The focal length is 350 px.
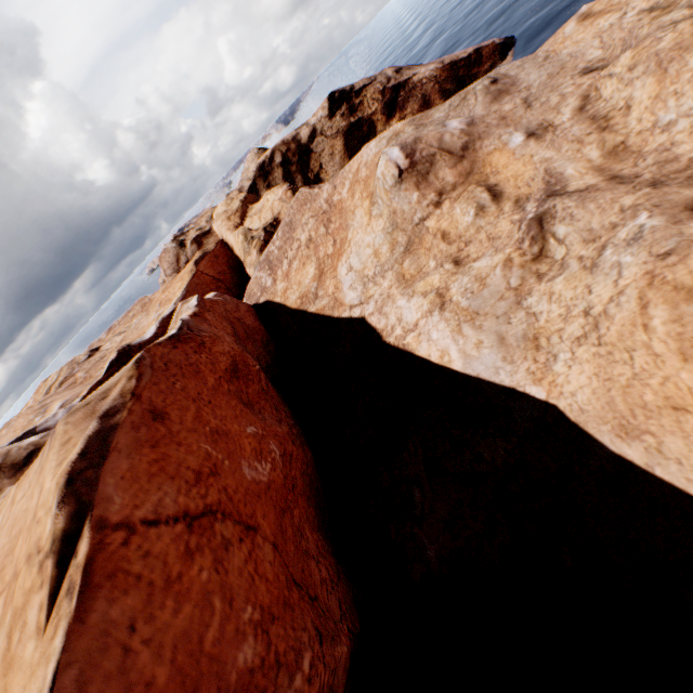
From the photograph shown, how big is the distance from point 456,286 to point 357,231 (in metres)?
8.25

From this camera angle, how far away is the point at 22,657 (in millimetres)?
4109

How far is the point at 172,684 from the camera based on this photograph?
13.4ft

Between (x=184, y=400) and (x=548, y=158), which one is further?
(x=548, y=158)

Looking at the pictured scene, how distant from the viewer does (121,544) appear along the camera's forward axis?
4805 millimetres

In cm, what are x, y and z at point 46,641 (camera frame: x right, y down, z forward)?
(-349, 343, 402)

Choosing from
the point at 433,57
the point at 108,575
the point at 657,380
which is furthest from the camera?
the point at 433,57

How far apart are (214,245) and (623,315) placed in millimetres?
36094

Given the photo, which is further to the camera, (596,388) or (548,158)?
(548,158)

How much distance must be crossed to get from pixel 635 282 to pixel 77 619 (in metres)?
11.8

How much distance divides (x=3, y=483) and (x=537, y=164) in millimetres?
27802

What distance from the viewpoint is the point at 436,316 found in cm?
1313

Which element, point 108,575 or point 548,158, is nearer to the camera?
point 108,575

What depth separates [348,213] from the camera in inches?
797

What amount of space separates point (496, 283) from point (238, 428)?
944 centimetres

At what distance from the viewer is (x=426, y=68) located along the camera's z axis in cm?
4009

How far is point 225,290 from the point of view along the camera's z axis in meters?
34.7

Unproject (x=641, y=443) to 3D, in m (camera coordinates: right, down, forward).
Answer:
(6.68, 2.19, 7.84)

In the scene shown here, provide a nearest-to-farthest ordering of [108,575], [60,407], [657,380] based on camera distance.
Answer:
[108,575], [657,380], [60,407]

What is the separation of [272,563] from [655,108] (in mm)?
16483

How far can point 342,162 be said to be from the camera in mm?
43844

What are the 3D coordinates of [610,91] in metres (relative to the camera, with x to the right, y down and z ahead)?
(9.17, -8.87, 12.05)

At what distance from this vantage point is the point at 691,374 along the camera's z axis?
23.7ft
